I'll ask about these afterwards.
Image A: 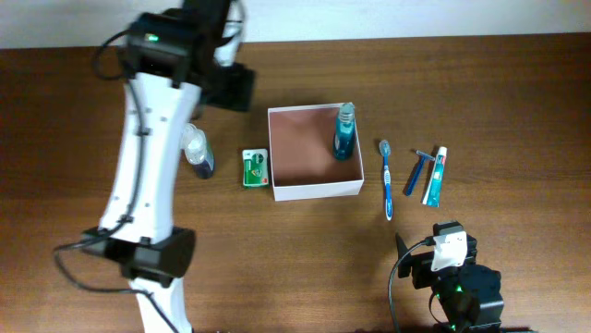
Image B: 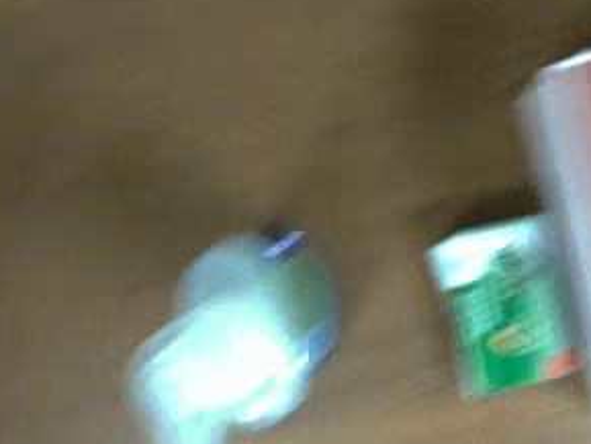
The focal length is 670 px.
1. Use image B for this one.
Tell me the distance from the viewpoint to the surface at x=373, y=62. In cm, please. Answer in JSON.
{"answer_cm": 38.2}
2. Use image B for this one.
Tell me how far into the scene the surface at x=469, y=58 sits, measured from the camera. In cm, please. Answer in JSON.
{"answer_cm": 36.9}
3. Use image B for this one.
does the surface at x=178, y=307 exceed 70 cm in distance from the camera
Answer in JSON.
{"answer": false}
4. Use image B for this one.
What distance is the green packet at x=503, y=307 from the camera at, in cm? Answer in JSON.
{"answer_cm": 34.1}
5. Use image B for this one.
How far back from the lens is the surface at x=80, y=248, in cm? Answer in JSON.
{"answer_cm": 42.3}
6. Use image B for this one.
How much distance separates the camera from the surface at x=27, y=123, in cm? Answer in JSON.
{"answer_cm": 42.9}
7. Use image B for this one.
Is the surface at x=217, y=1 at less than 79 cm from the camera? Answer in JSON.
{"answer": true}
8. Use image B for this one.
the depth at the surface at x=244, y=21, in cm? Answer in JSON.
{"answer_cm": 39.8}
